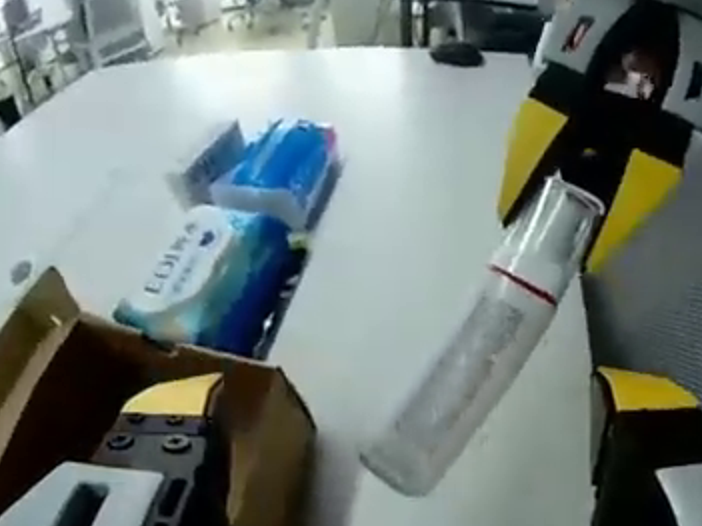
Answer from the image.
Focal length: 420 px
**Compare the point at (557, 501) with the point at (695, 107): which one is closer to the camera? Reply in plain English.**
Depth-wise, of the point at (557, 501) and the point at (695, 107), the nearer is the point at (695, 107).

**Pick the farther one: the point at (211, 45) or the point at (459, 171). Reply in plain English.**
Of the point at (211, 45) and the point at (459, 171), the more remote from the camera is the point at (211, 45).

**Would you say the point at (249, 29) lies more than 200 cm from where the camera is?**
Yes

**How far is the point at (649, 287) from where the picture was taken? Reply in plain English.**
The z-distance from the camera to the point at (649, 287) is 26.0 cm.

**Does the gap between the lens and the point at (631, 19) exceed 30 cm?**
No

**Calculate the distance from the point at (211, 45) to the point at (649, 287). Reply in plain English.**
The 3D distance between the point at (211, 45) and the point at (649, 287) comes to 433.4 cm.

